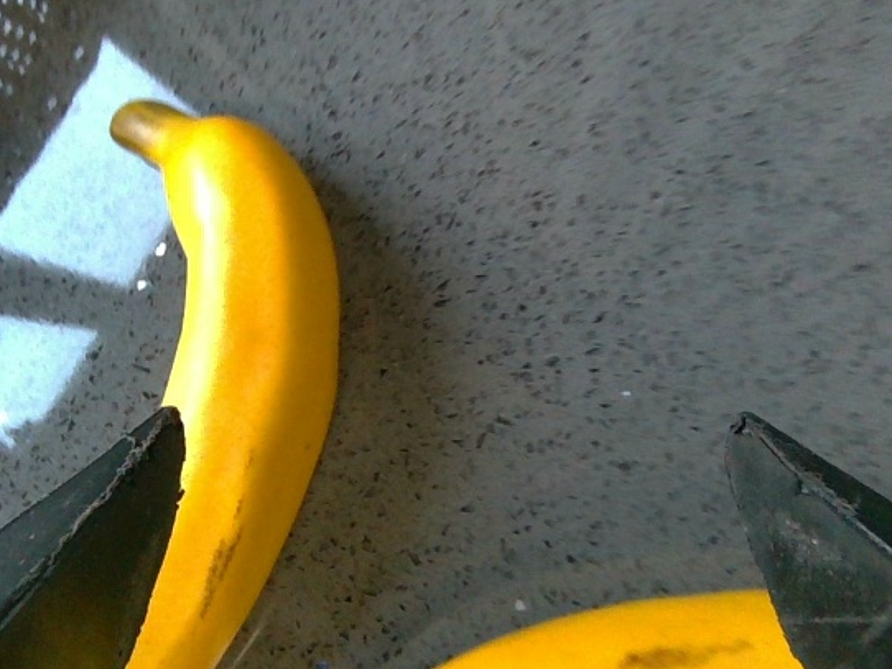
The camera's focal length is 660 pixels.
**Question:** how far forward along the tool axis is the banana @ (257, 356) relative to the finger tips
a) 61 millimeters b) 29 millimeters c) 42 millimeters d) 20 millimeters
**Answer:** c

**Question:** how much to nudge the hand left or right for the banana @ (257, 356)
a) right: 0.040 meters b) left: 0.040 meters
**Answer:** b

